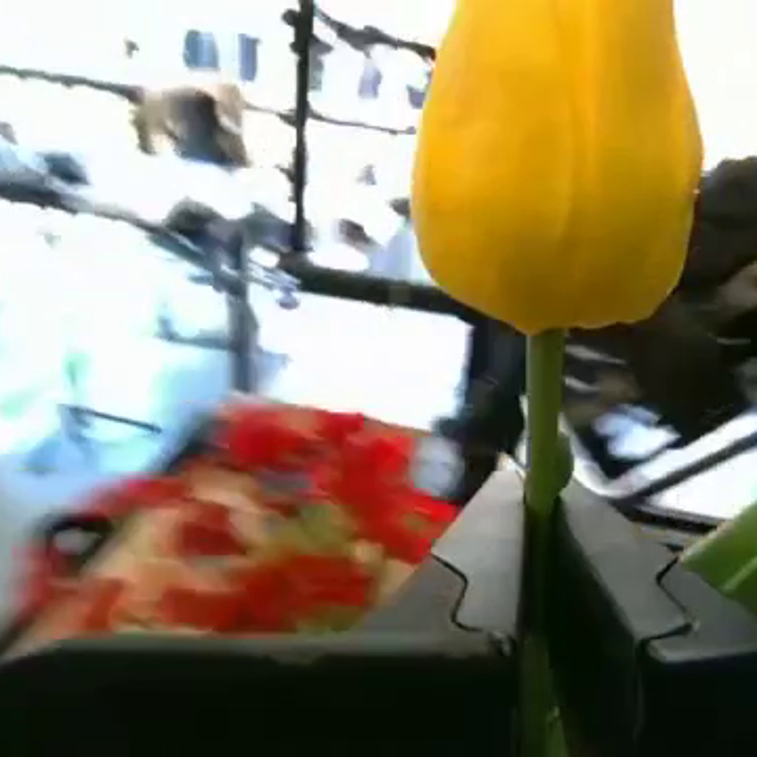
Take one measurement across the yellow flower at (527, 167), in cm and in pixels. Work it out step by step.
Real size ≈ 3.7 cm
Opposite edges: (415, 167), (701, 167)
Size in pixels = 701 - 415 = 286 px
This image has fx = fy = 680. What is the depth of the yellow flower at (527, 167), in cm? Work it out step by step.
Depth = focal length · real size / size in pixels = 680 · 3.7 / 286 = 8.8 cm
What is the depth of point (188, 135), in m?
2.65
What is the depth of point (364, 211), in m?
1.28
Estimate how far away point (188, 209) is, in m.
1.82
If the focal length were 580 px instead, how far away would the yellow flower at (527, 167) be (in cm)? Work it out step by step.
Depth = focal length · real size / size in pixels = 580 · 3.7 / 286 = 7.5 cm
